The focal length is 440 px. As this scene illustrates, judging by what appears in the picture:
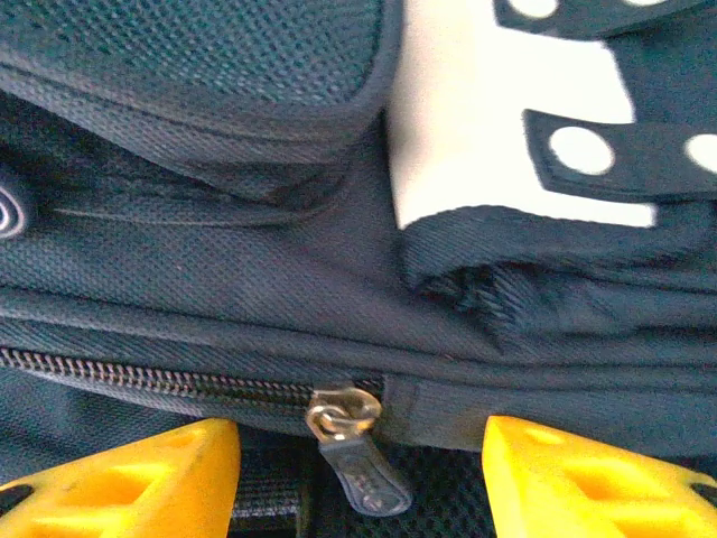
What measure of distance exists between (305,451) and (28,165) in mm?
80

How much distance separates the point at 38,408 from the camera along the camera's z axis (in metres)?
0.096

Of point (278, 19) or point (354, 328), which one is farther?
point (354, 328)

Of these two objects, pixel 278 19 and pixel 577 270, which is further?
pixel 577 270

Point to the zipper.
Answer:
(145, 380)

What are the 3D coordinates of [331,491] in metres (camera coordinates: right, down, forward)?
(-0.007, 0.052, 0.105)

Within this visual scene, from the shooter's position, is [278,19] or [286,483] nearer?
[278,19]

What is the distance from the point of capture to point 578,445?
0.076 m

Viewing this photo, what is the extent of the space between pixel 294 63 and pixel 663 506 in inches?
3.11

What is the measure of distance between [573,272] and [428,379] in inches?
1.38

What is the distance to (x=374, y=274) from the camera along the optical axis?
0.282ft

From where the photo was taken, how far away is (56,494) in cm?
6.2

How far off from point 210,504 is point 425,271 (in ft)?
0.186

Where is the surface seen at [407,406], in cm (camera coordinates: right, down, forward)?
(1.0, 2.6, 8.8)

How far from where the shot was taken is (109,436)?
99mm

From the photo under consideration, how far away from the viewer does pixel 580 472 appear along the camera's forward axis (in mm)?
72

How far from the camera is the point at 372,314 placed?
82mm

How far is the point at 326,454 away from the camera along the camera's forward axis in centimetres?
8.6
